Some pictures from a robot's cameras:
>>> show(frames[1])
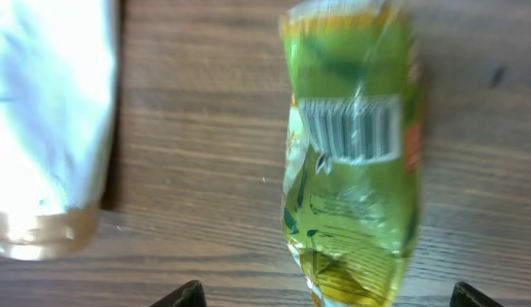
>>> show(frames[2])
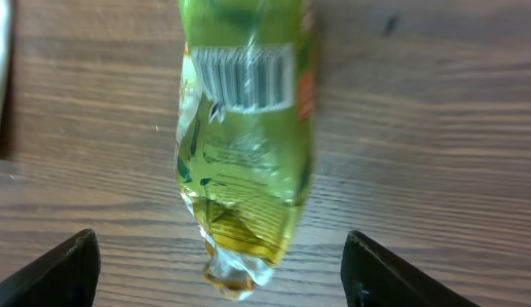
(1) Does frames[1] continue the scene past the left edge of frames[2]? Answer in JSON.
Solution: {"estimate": "yes"}
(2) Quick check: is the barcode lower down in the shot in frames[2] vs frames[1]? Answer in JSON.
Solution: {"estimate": "no"}
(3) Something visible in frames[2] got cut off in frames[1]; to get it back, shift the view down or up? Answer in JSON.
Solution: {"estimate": "down"}
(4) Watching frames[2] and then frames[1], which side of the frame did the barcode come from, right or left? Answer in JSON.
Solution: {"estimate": "left"}
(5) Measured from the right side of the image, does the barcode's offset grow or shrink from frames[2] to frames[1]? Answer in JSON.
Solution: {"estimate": "shrink"}
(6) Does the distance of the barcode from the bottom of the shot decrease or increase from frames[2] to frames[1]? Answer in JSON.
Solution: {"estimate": "decrease"}
